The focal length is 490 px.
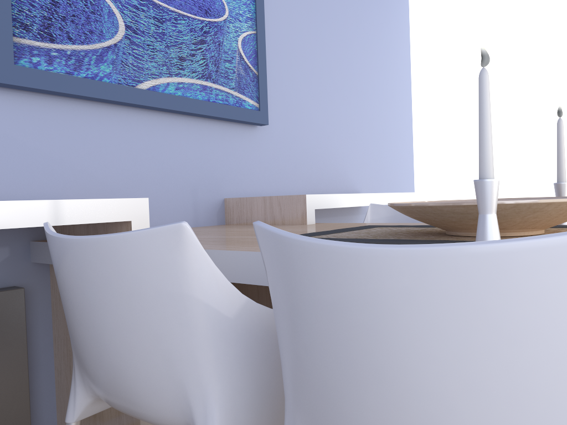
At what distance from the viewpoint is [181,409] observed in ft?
2.68

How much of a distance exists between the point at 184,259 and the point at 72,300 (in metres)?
0.28

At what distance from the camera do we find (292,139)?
2679mm

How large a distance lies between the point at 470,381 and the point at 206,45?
6.29 ft

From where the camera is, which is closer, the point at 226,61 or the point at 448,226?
the point at 448,226

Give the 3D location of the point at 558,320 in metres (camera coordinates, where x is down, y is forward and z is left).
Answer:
(0.09, 0.42, -0.24)

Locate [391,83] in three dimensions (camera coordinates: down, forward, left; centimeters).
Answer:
(-97, 367, -81)

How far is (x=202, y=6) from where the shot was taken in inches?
81.7

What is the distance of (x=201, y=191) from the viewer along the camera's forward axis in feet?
7.06

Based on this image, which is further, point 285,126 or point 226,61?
point 285,126

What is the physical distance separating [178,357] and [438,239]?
0.62 metres

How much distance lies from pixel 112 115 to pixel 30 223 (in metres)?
0.79

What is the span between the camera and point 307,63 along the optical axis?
2.81 m

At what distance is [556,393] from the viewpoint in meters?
0.44

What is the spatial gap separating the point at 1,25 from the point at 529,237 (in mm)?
1563

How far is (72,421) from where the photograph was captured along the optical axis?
1.04 m

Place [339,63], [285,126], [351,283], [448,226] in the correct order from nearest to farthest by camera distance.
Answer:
1. [351,283]
2. [448,226]
3. [285,126]
4. [339,63]

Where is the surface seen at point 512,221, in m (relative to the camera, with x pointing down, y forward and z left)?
(0.02, 1.01, -0.47)

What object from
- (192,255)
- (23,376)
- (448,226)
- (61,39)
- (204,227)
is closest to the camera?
(192,255)

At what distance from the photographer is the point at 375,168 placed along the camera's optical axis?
3.45 m

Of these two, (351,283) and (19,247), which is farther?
(19,247)

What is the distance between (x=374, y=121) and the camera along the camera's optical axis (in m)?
3.44

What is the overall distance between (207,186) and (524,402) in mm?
1843
